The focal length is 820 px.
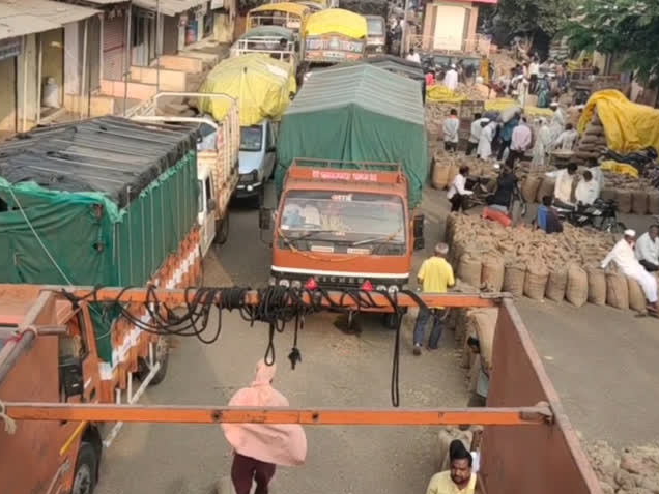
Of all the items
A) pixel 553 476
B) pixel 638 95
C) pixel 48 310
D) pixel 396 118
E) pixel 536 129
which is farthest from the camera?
pixel 638 95

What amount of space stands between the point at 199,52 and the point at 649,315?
81.2 ft

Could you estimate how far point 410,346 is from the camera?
34.8 feet

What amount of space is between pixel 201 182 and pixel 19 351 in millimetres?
7981

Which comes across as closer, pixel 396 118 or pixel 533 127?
pixel 396 118

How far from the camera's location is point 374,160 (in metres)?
11.9

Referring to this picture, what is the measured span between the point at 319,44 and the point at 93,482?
22833mm

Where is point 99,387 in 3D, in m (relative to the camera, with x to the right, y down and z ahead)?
(-1.91, 1.18, 6.87)

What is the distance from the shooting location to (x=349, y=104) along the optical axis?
467 inches

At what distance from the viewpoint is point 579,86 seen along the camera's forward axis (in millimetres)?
34421

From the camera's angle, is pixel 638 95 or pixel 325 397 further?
pixel 638 95

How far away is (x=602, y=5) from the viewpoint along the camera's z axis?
1805cm

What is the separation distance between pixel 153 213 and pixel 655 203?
12.6 m

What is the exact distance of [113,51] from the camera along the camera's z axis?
80.6 feet

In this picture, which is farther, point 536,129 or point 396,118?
point 536,129

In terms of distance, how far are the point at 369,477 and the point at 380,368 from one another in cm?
241

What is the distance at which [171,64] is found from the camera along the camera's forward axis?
27.5 metres

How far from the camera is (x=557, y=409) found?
387 cm

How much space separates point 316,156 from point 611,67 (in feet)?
89.2

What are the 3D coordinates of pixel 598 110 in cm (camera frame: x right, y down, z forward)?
(716, -364, 2172)

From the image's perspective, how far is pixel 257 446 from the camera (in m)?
5.78

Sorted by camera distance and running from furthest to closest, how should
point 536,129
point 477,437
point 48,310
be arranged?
point 536,129
point 477,437
point 48,310

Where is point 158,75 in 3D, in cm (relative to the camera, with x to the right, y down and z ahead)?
(-470, -471, 2249)
